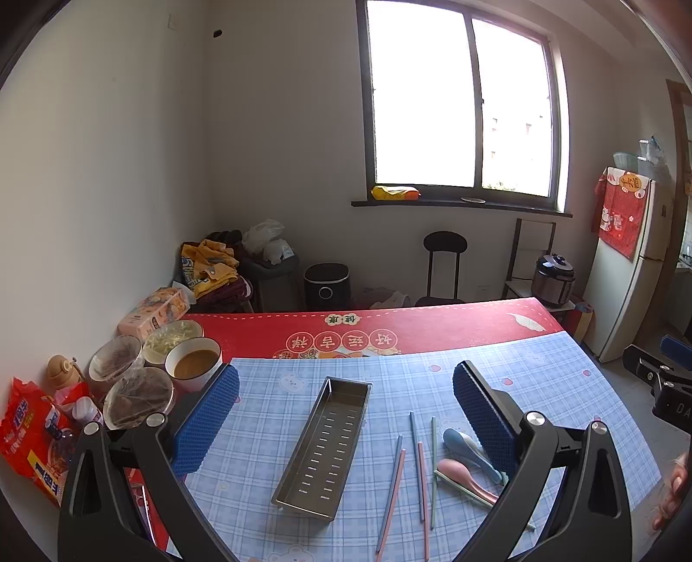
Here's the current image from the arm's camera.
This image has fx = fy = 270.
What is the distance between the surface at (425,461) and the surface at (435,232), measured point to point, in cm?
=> It's about 121.2 cm.
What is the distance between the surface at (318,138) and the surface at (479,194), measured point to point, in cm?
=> It's about 101.8 cm.
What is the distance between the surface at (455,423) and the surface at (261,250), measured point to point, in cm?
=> It's about 109.2 cm.
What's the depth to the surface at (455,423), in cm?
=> It's about 43.4 cm away.
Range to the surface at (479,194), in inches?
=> Around 56.3 in.
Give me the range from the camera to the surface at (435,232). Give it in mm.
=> Approximately 1365 mm.
